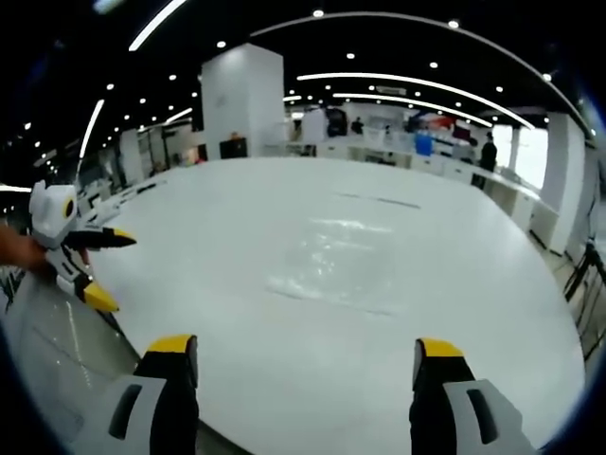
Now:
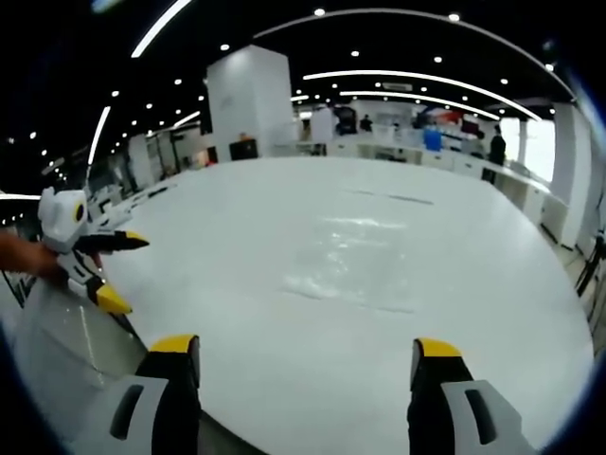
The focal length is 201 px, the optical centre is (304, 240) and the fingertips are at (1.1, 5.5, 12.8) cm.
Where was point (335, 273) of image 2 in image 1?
[318, 274]
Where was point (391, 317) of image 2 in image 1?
[376, 319]
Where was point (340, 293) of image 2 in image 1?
[323, 294]
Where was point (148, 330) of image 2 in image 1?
[134, 329]
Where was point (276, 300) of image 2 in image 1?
[260, 301]
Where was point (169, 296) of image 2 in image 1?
[155, 294]
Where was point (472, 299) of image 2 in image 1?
[458, 302]
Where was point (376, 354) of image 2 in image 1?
[362, 356]
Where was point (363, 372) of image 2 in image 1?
[349, 374]
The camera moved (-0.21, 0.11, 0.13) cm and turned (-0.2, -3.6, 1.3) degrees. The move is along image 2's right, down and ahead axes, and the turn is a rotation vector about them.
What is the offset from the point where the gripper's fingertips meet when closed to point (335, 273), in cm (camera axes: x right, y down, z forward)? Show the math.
In image 1: (318, 274)
Lens distortion: small
Corrected for the turn = (318, 274) rotated by (0.2, 3.6, -1.3) degrees = (332, 273)
Parallax in x = 332 - 335 = -3 px, too small to triangulate
Estimated depth ~ 26.5 cm
Right of the camera ~ 4.3 cm
Down from the camera ~ 4.5 cm
Offset = (right, down, depth) - fingertips = (4.3, 4.5, 26.5) - (1.1, 5.5, 12.8) = (3.2, -1.0, 13.7) cm
Between the fingers? no
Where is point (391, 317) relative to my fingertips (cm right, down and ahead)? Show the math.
In image 1: (376, 319)
Lens distortion: too large to triangulate
Estimated depth ~ 19.6 cm
Right of the camera ~ 9.7 cm
Down from the camera ~ 8.5 cm
Offset = (right, down, depth) - fingertips = (9.7, 8.5, 19.6) - (1.1, 5.5, 12.8) = (8.6, 3.0, 6.8) cm
Between the fingers? no
